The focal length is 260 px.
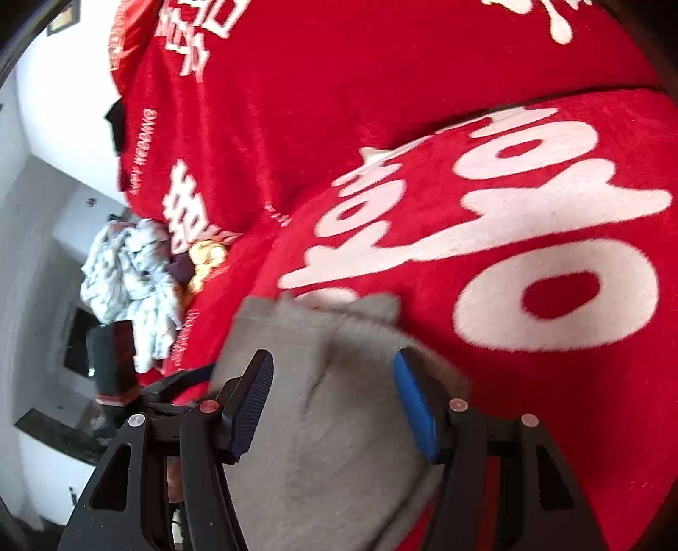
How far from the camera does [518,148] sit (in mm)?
146

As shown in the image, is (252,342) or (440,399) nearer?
(440,399)

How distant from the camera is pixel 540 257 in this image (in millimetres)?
105

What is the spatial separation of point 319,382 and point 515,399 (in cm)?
10.6

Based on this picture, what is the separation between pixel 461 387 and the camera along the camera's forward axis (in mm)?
103

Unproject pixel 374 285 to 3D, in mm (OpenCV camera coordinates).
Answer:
(31, -3, 192)

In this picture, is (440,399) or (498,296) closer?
(440,399)

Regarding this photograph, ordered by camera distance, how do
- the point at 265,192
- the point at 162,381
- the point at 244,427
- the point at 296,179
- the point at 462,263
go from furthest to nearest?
1. the point at 265,192
2. the point at 296,179
3. the point at 162,381
4. the point at 462,263
5. the point at 244,427

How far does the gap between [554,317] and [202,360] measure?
0.542 metres

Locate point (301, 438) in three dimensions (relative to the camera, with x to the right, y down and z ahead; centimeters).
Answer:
(-1.8, 8.7, 13.5)

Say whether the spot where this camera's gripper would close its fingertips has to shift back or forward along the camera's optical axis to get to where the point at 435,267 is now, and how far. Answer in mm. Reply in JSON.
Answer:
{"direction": "forward", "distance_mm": 28}

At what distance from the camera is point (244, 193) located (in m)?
0.472

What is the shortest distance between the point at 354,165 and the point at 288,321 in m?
0.269

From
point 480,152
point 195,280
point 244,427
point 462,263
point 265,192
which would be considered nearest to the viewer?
point 244,427

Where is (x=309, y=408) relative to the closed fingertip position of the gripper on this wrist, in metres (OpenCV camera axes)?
(-0.015, 0.033, 0.012)

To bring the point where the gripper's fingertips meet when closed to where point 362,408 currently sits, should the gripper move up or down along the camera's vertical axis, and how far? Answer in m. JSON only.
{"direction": "down", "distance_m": 0.025}

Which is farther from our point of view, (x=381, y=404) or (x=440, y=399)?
(x=381, y=404)

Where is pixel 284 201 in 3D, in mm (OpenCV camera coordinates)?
(-89, -161, 457)

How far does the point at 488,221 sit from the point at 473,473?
0.147 m

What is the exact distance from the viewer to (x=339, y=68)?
0.208 m

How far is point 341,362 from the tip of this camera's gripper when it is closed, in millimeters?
16

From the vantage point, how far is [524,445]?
5.1 cm

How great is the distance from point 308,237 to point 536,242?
280mm

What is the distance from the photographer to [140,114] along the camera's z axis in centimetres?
39.2

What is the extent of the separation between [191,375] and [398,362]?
0.810 ft

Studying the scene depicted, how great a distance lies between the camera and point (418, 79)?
18.6 centimetres

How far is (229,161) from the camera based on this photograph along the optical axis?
40.0 centimetres
